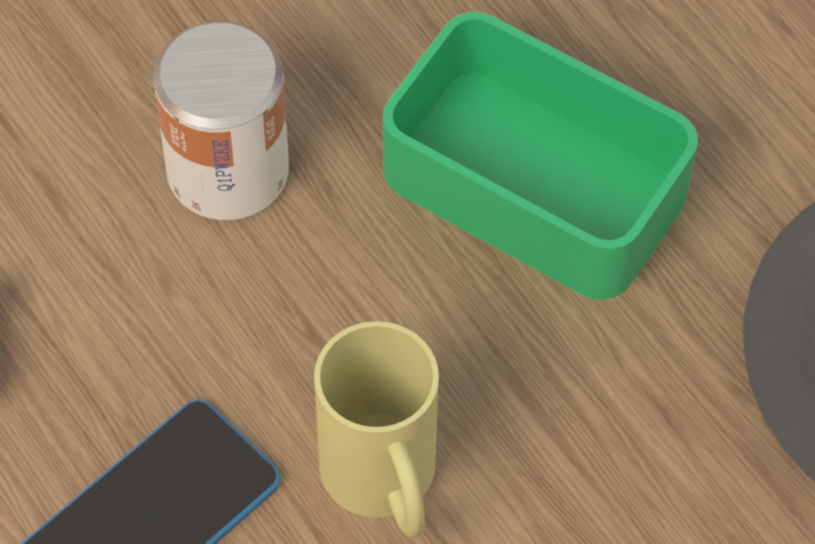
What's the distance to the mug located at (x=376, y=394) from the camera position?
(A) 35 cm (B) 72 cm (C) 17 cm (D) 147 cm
D
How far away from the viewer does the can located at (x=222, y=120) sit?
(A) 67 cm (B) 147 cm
B
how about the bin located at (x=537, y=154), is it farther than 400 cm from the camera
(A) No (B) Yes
A
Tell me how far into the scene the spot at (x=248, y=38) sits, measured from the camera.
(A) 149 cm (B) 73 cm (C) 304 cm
A
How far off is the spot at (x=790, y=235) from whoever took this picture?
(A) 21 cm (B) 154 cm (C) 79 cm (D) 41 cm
B
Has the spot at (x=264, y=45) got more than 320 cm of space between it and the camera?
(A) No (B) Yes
A
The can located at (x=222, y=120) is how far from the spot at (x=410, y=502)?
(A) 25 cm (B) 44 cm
A
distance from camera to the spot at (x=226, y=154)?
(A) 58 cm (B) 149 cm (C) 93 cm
B
